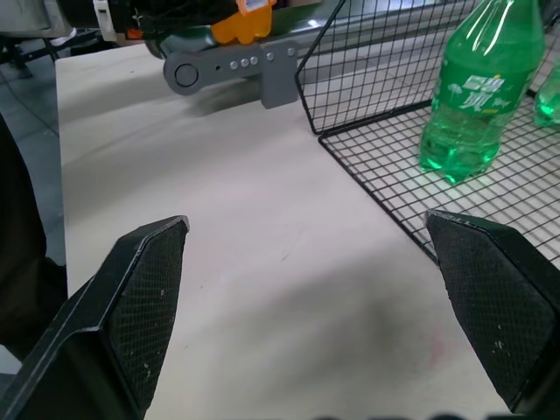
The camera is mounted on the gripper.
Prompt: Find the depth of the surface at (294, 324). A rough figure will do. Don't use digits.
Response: Eight inches

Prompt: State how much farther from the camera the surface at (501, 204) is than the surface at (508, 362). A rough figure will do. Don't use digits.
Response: Eight inches

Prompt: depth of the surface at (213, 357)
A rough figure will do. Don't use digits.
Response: Seven inches

